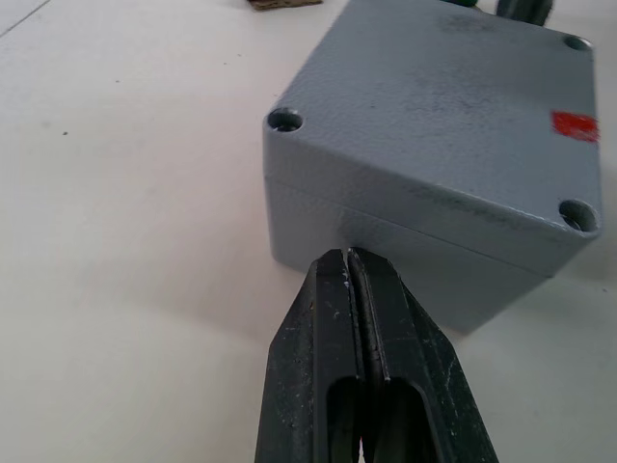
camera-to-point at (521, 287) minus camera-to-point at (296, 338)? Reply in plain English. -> It's 2.3 centimetres farther away.
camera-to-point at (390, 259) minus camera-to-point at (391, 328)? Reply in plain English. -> It's 3.2 centimetres farther away.
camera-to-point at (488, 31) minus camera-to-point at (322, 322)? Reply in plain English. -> It's 4.4 centimetres farther away.
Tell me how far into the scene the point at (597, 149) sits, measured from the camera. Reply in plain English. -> Its depth is about 8.7 centimetres.
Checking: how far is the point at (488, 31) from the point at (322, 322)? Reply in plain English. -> roughly 9.9 centimetres
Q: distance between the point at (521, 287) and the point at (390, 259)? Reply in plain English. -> Somewhere around 3.1 centimetres.
